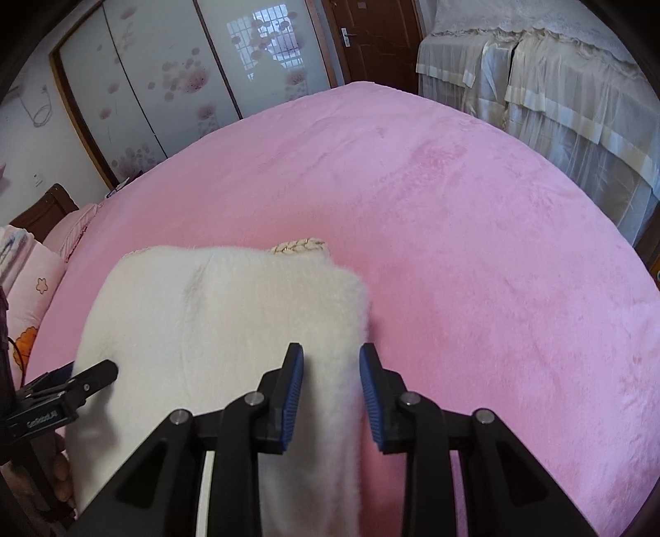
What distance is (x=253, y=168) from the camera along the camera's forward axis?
45.2 centimetres

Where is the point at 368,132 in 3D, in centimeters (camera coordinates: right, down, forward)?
(7.0, -28.7, 41.9)

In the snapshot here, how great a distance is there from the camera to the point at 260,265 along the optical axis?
0.591 feet

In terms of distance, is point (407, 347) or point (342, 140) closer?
point (407, 347)

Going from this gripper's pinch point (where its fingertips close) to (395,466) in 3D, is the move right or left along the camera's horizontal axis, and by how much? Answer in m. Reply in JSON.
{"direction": "right", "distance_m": 0.037}

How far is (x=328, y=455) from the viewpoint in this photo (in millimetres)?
103

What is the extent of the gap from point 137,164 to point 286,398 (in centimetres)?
240.1

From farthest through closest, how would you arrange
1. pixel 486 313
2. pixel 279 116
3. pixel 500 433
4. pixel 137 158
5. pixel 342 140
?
pixel 137 158 > pixel 279 116 > pixel 342 140 > pixel 486 313 > pixel 500 433

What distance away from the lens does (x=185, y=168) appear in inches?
26.81

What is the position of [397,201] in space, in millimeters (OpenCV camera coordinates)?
(73, -90, 262)

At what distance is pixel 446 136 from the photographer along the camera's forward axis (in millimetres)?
345

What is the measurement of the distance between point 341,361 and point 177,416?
0.086 m

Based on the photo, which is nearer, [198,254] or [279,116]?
[198,254]

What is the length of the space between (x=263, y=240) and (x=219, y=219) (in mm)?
126

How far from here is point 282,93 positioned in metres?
1.394

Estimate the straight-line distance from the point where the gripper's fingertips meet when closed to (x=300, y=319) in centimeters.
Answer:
3.0

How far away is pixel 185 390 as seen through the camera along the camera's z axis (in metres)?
0.131

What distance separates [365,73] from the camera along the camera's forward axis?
5.777ft

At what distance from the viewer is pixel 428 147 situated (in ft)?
1.083

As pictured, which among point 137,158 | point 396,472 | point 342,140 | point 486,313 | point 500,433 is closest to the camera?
point 500,433

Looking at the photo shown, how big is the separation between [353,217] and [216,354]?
7.60 inches

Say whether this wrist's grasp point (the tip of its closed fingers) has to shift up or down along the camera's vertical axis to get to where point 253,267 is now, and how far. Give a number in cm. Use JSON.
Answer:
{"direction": "up", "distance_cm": 4.8}

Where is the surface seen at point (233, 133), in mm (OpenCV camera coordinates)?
(-379, -577, 799)

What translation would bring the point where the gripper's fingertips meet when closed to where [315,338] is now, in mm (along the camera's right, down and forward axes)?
(-10, -6, 9)

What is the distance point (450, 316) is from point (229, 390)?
6.10 inches

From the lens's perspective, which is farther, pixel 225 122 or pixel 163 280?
pixel 225 122

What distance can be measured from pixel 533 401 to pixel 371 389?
12.4 centimetres
